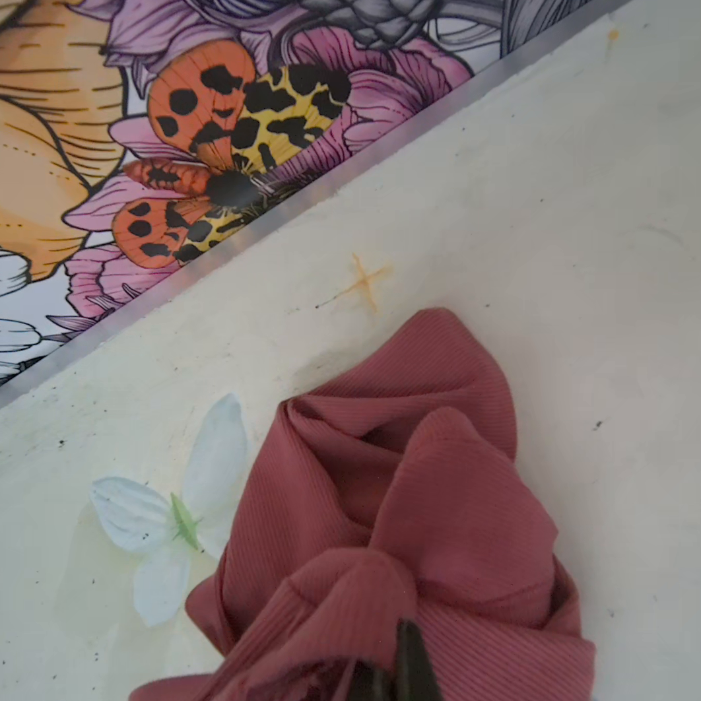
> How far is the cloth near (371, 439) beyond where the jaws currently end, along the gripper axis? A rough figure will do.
Around 0.09 metres
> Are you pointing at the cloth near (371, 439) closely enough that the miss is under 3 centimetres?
Yes
